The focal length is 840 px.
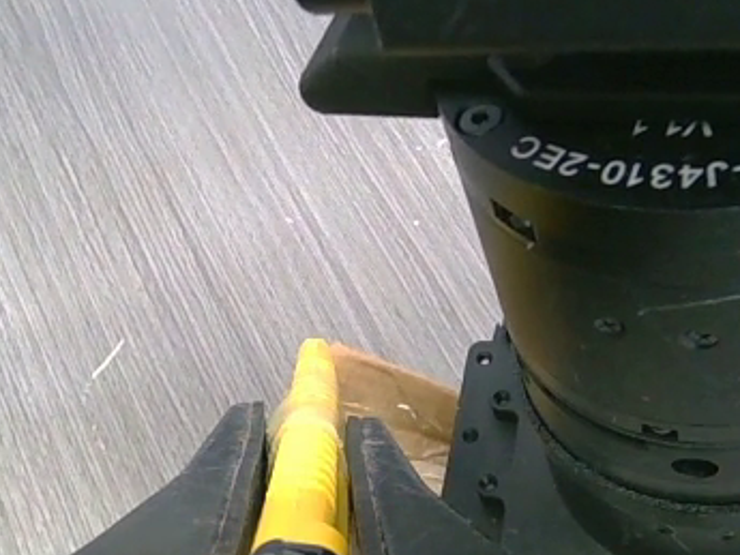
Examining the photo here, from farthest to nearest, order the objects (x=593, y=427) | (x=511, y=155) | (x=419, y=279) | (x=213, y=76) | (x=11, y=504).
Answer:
1. (x=213, y=76)
2. (x=419, y=279)
3. (x=11, y=504)
4. (x=593, y=427)
5. (x=511, y=155)

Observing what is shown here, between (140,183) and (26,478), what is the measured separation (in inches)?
6.59

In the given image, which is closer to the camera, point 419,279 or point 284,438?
point 284,438

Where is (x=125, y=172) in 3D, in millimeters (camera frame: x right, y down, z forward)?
(-128, -55, 438)

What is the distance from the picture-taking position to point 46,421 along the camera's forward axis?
1.163ft

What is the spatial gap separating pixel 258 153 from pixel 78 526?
226 millimetres

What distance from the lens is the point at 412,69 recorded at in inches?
3.66

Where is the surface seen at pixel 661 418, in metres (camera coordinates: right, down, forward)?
(0.037, 0.018, 0.107)

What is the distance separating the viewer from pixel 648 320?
3.59 inches

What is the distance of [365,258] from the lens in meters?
0.451

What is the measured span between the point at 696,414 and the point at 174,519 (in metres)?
0.064

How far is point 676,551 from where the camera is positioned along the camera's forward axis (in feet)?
0.463

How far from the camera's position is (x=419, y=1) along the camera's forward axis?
0.065 metres

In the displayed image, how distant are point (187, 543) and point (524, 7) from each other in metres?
0.060

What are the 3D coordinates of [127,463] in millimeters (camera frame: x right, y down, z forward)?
(-105, 81, 355)

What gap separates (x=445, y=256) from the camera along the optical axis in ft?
1.532

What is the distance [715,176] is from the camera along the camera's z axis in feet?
0.251

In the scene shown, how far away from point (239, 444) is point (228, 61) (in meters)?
0.414

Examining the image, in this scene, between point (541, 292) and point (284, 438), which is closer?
point (541, 292)

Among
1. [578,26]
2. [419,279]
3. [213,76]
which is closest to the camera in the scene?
[578,26]

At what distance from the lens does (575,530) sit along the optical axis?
16.1 cm

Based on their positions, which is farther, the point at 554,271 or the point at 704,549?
the point at 704,549

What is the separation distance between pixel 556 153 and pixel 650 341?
26 millimetres
